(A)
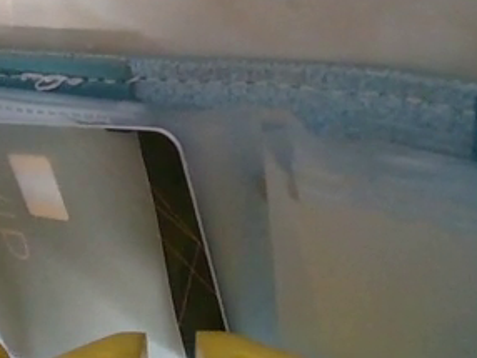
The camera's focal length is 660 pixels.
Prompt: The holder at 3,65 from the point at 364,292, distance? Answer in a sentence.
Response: I'd say 6.0 centimeters.

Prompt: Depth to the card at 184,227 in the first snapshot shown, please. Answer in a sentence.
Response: That's 9.2 centimeters.

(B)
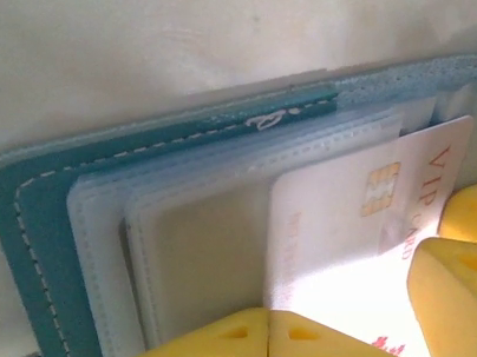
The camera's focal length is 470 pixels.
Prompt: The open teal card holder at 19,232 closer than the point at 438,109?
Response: Yes.

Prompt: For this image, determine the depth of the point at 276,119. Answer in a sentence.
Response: I'd estimate 7.9 centimeters.

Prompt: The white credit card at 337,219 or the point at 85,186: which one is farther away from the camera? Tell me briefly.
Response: The white credit card at 337,219, I'd say.

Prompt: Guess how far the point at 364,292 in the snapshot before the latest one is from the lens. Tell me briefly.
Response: Close to 8.5 centimeters.

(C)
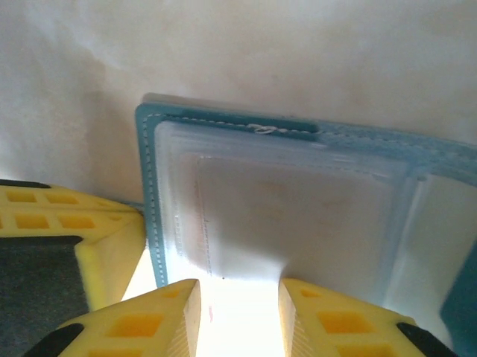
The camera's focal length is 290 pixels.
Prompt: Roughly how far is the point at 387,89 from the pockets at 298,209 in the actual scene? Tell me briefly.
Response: Roughly 4.0 centimeters in a straight line.

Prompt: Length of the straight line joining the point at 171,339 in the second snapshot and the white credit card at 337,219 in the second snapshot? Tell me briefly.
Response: About 3.8 centimeters, straight-line.

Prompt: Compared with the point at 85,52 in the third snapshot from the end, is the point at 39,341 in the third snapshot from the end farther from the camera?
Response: Yes.

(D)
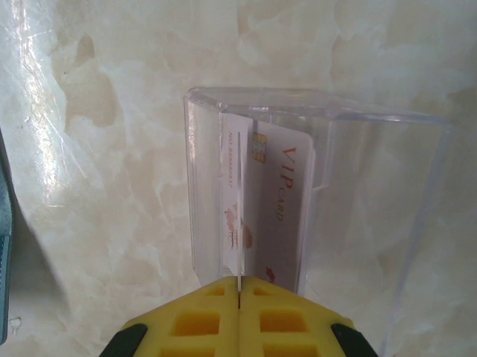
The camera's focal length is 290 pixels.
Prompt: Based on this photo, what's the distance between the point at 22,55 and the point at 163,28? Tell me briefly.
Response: Close to 6.4 centimeters.

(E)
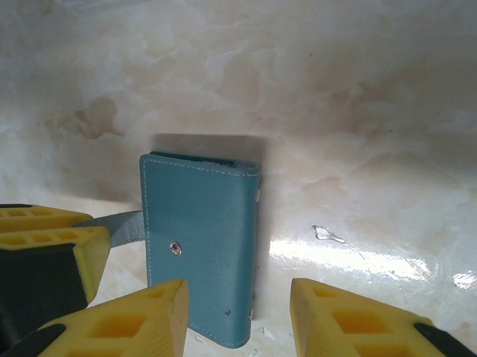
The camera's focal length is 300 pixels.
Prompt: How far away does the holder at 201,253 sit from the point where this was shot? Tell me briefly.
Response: Around 16.0 centimeters.

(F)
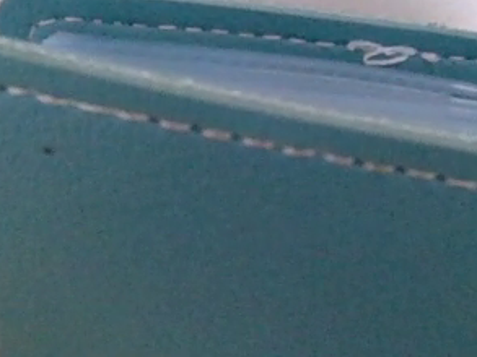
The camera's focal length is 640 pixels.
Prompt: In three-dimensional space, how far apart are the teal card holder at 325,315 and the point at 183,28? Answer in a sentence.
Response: They're about 3.3 centimeters apart.

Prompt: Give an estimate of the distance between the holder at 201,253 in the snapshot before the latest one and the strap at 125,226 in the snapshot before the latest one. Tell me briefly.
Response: Roughly 5.3 centimeters.

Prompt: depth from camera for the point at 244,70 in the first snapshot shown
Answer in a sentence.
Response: It's roughly 7.9 centimeters from the lens.

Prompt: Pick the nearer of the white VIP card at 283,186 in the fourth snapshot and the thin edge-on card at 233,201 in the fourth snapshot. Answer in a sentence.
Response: The white VIP card is nearer the lens.

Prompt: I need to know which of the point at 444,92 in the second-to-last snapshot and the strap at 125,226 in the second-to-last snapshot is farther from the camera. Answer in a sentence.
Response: The strap at 125,226 in the second-to-last snapshot is further away.

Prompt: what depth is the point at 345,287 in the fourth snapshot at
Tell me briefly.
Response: 18.7 centimeters from the camera.

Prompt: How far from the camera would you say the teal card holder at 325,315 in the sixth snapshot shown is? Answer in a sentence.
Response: It's about 5.1 centimeters away.

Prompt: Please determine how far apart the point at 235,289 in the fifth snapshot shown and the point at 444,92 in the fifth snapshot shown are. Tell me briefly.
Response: Roughly 13.1 centimeters in a straight line.

